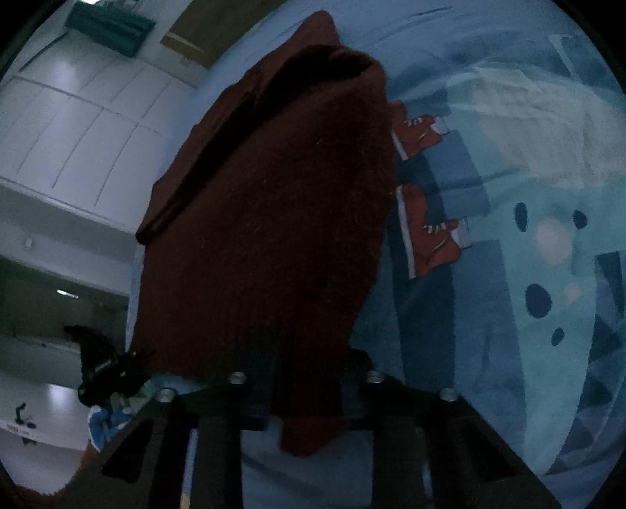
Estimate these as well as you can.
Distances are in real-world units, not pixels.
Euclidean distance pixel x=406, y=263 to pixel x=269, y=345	2.7 in
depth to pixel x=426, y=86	4.1 in
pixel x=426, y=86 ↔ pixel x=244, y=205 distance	6.0 in
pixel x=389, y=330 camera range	3.9 in
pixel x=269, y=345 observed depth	3.8 in
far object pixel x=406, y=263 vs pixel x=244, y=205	pixel x=244, y=205
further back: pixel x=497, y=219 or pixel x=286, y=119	pixel x=286, y=119
